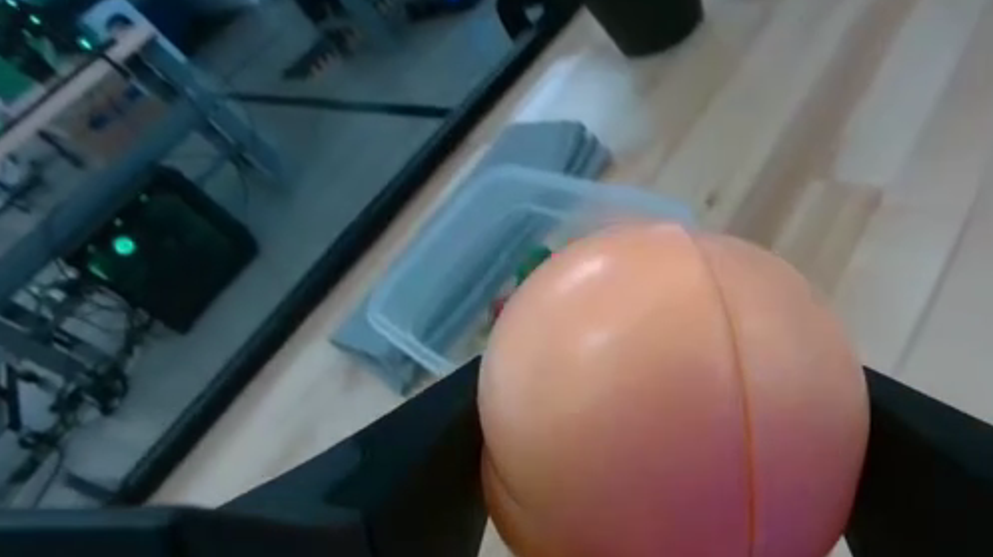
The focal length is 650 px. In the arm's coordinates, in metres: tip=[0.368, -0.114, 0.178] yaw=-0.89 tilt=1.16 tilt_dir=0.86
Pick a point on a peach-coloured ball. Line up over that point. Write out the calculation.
Peach-coloured ball: at (674, 390)
Going straight down, the gripper lands at: (649, 382)
Offset right in the picture ~ 0.011 m
Offset up in the picture ~ -0.022 m
Picture right, in the arm's axes = (cos(yaw), sin(yaw)) = (cos(-0.89), sin(-0.89)) = (0.629, -0.777)
Picture up, in the arm's axes = (-sin(yaw), cos(yaw)) = (0.777, 0.629)
Move = offset right * picture right + offset up * picture up = 0.011 * (0.629, -0.777) + (-0.022) * (0.777, 0.629) = (-0.010, -0.022) m
Goal = tip + move = (0.368, -0.114) + (-0.010, -0.022) = (0.358, -0.136) m
Distance to move = sqrt((-0.010)**2 + (-0.022)**2) = 0.024 m
Already lined up (within 0.02 m)? 0.024 >= 0.02, so no
